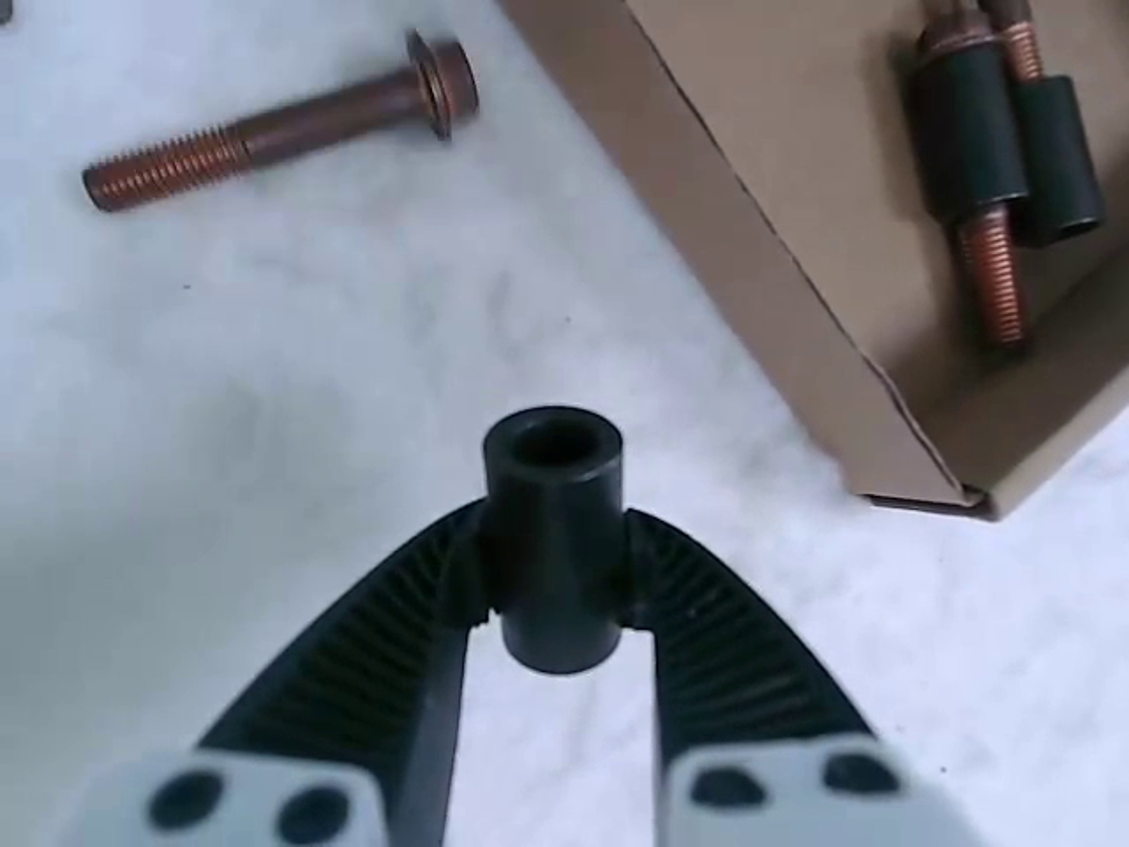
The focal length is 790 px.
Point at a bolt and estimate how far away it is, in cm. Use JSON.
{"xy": [433, 89], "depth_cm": 16.4}
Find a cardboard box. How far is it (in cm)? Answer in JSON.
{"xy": [750, 119], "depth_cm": 19.2}
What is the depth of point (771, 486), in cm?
18.3
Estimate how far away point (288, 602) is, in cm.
15.7
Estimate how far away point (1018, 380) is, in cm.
18.6
